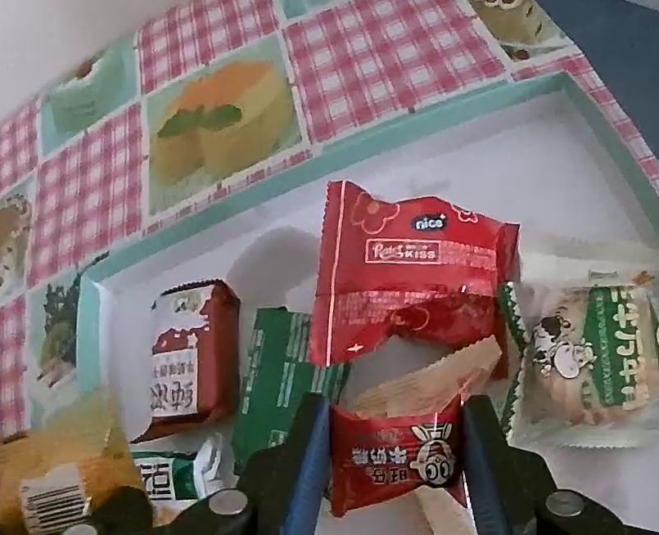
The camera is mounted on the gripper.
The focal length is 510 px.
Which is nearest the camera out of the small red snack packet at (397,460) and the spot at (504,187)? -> small red snack packet at (397,460)
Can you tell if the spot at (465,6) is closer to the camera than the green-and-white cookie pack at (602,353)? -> no
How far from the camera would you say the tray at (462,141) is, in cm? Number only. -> 24.7
